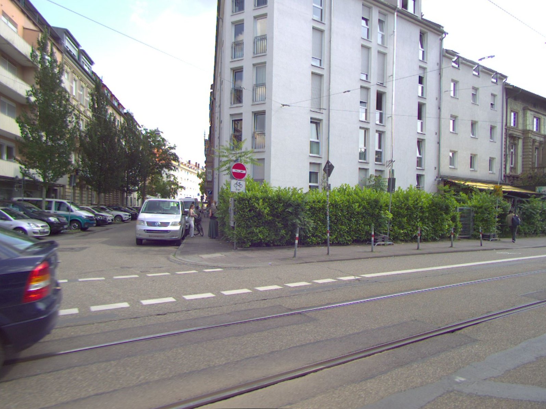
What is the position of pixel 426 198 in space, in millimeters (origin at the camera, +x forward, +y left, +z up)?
(17793, -7867, 300)

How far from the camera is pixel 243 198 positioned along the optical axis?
1186cm

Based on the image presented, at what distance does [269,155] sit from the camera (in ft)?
63.5

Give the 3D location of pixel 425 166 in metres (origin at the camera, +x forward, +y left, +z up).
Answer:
(27.48, -12.06, 2.91)

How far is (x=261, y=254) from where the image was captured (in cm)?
1033

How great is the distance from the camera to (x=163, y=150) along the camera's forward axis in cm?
5389

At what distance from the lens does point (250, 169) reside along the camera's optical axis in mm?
19946

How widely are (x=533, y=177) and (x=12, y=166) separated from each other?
41.9 metres

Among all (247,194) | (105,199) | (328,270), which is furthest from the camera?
(105,199)

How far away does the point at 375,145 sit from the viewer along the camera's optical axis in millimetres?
27826

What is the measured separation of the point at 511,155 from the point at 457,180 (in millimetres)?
15051

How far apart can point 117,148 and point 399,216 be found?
26388 mm

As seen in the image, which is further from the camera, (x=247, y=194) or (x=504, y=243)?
(x=504, y=243)

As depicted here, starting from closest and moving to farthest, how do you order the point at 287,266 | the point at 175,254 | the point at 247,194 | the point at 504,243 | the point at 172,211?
the point at 287,266
the point at 175,254
the point at 247,194
the point at 172,211
the point at 504,243

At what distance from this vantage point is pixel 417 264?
29.9ft

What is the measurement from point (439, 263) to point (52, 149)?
20686mm

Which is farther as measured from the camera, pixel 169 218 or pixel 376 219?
pixel 376 219

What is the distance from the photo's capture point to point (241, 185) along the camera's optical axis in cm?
1212

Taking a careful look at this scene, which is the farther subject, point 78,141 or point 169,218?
point 78,141

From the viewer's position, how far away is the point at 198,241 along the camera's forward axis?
44.8 feet

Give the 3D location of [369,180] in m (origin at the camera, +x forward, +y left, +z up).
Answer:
(23.98, -6.74, 1.64)

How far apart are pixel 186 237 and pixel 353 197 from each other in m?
7.81

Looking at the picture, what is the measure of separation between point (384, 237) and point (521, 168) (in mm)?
30202
